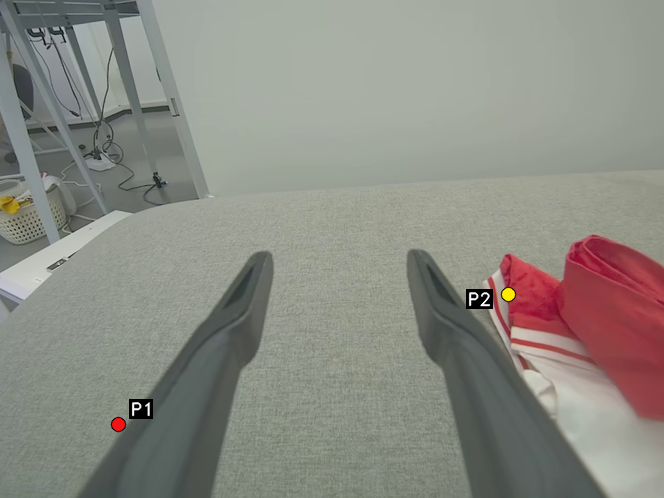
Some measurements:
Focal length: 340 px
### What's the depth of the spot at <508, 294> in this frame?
Approx. 8.4 inches.

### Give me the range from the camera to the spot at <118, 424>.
Approx. 7.7 inches.

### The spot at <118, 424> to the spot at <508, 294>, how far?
Approx. 9.8 inches.

